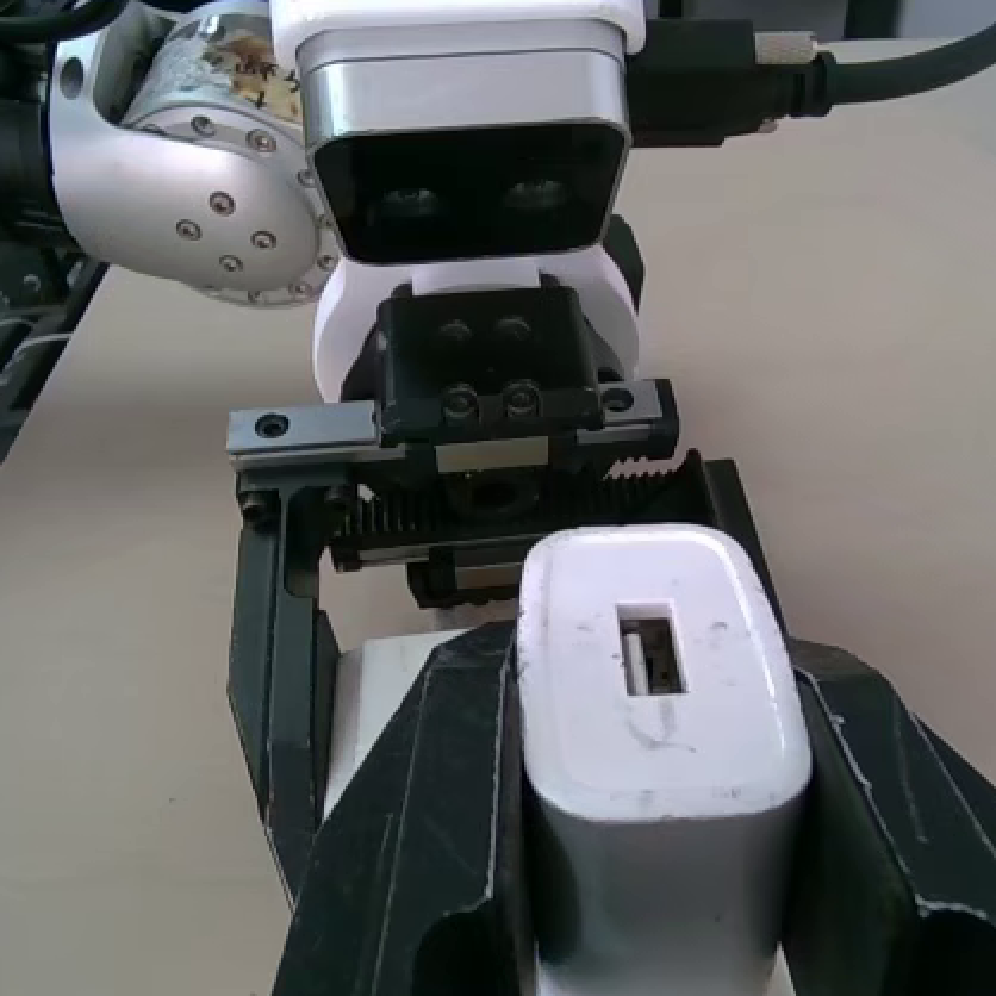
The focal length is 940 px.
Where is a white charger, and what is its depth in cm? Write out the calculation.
Position in the image: (663, 773)
Edge pixels: (536, 820), (802, 811)
Size in pixels = sqrt((802 - 536)^2 + (820 - 811)^2) = 266 px
True size ≈ 2.0 cm
Distance = focal length * true size / size in pixels = 940 * 2.0 / 266 = 7.1 cm
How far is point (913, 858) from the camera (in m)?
0.061
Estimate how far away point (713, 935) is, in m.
0.075
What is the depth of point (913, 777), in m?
0.067
